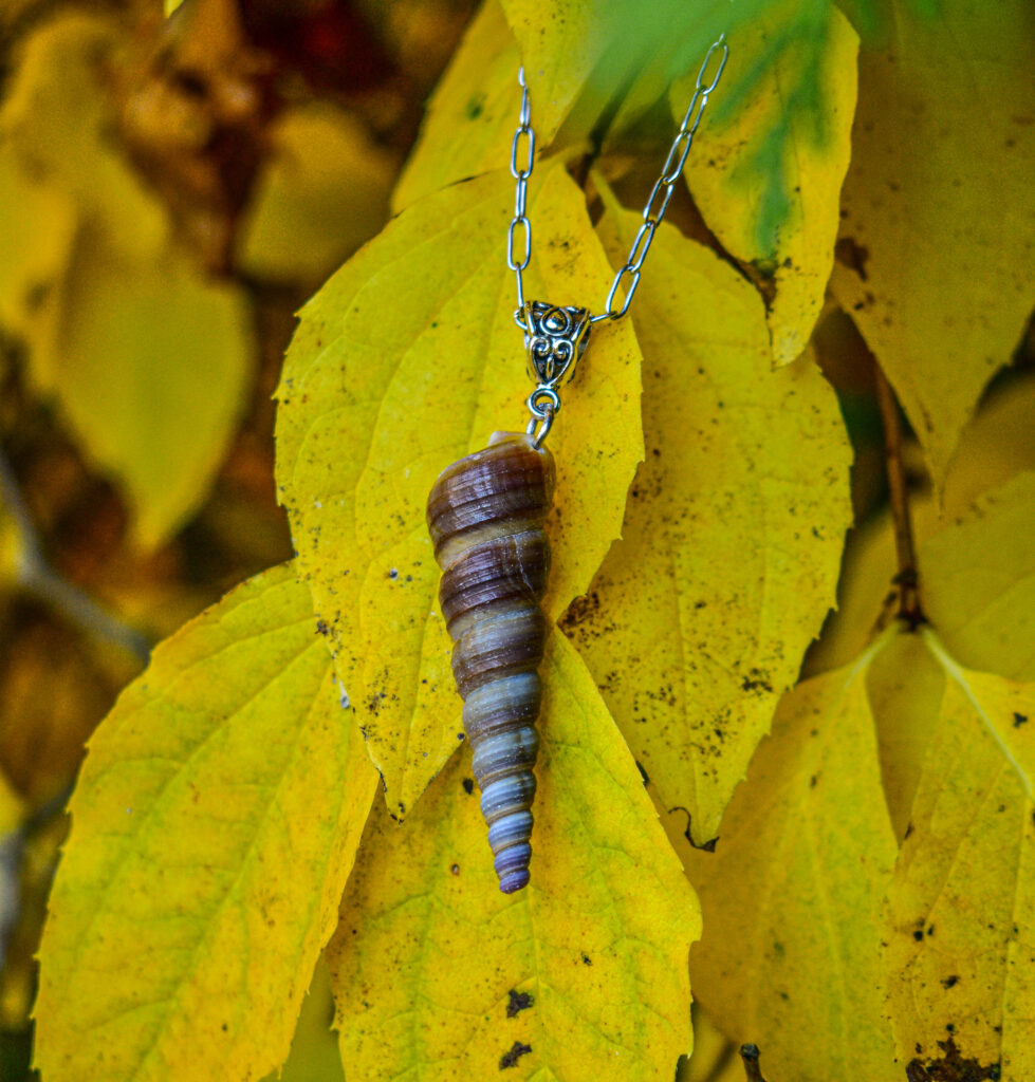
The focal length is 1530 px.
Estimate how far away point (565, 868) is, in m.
0.185
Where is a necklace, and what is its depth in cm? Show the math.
Position in the image: (519, 503)
Edge pixels: (499, 887), (720, 42)
Span in the image = √((720 − 499)² + (887 − 42)²) = 873 px
Real span ≈ 10.7 cm
Distance from the camera = focal length × real span ÷ span in the image = 1530 × 10.7 ÷ 873 = 18.8 cm
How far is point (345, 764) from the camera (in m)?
0.195
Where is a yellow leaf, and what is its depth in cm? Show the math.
Position in the image: (429, 412)
Edge pixels: (391, 807), (499, 174)
Span in the image = √((499 − 391)² + (807 − 174)²) = 642 px
Real span ≈ 8.1 cm
Distance from the camera = focal length × real span ÷ span in the image = 1530 × 8.1 ÷ 642 = 19.3 cm
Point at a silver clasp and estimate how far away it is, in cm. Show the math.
Position in the image: (550, 356)
Edge pixels: (538, 446), (556, 304)
Span in the image = √((556 − 538)² + (446 − 304)²) = 143 px
Real span ≈ 1.8 cm
Distance from the camera = focal length × real span ÷ span in the image = 1530 × 1.8 ÷ 143 = 19.3 cm
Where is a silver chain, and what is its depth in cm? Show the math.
Position in the image: (649, 207)
Edge pixels: (516, 320), (727, 48)
Span in the image = √((727 − 516)² + (320 − 48)²) = 344 px
Real span ≈ 4.5 cm
Distance from the camera = focal length × real span ÷ span in the image = 1530 × 4.5 ÷ 344 = 20.0 cm
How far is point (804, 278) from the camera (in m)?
0.178
